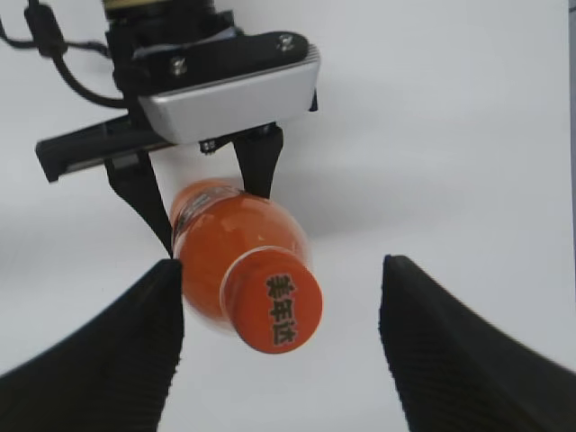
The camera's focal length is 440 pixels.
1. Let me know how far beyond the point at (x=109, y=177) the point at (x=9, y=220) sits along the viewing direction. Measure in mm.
81
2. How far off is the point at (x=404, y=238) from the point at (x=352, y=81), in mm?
149
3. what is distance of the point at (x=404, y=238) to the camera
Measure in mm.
408
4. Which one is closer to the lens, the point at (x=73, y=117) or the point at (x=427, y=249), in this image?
point at (x=73, y=117)
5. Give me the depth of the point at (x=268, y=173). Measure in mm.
275
